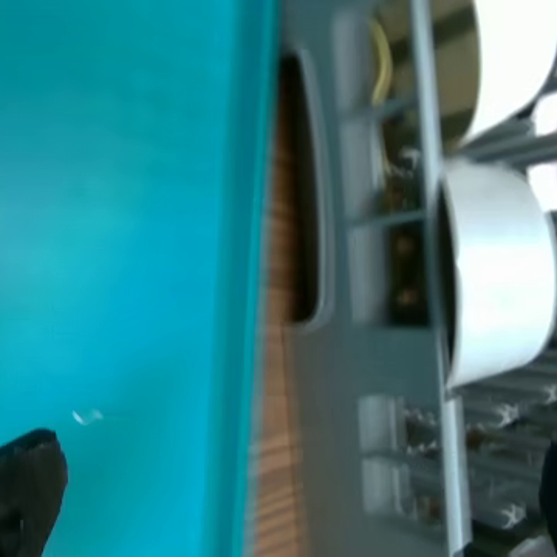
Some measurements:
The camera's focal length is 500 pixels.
Input: What's the approach-axis offset to the teal plastic tray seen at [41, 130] from the fingertips in cm? Tell me briefly.
Output: Looks like 14.3 cm.
Input: Please say if the teal plastic tray is on the left or right of the tool. Tell me briefly.
Output: Left, that's it.
